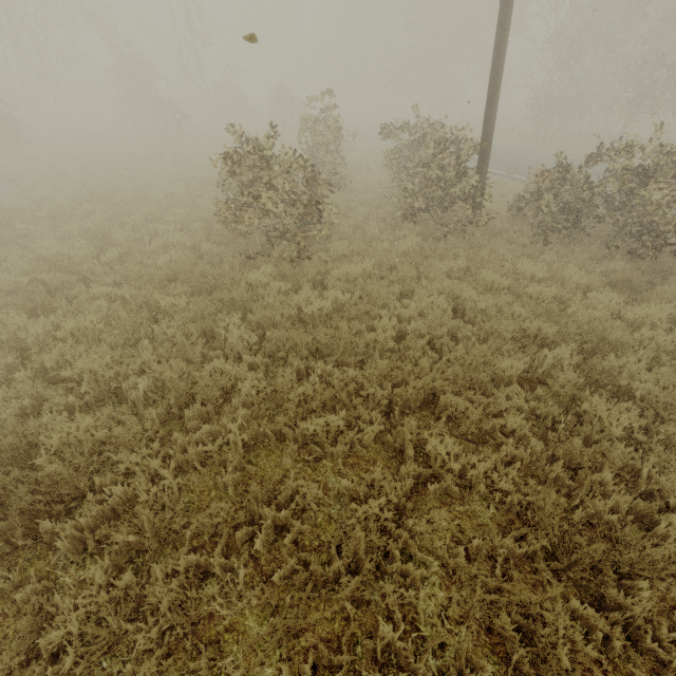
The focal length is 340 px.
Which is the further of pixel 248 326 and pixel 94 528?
pixel 248 326

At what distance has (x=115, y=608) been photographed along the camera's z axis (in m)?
3.03

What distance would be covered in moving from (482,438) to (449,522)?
1.29 m

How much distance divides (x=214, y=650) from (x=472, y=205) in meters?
9.59

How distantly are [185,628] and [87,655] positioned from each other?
695 mm

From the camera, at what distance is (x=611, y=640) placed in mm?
2811

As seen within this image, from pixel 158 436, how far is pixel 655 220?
424 inches

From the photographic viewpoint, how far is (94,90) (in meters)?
33.5

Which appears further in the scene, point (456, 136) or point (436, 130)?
point (436, 130)

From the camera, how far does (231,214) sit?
777 cm

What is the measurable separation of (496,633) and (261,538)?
2244 mm

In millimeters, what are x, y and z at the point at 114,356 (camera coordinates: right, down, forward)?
(-3411, 282, 5160)

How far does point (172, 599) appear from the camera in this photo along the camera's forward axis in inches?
106

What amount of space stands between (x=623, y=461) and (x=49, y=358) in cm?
762

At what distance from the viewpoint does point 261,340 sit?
6129mm

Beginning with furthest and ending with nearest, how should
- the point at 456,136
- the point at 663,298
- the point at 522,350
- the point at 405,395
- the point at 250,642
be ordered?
1. the point at 456,136
2. the point at 663,298
3. the point at 522,350
4. the point at 405,395
5. the point at 250,642

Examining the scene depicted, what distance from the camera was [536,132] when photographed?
23812 millimetres

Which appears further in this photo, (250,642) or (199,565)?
(199,565)

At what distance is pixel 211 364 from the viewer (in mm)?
4871

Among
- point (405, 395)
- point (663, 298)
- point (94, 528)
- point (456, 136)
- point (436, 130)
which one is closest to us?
point (94, 528)

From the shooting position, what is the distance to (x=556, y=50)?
21547 mm

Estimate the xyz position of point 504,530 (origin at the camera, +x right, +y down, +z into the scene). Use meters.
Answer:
(1.77, 2.05, 3.60)
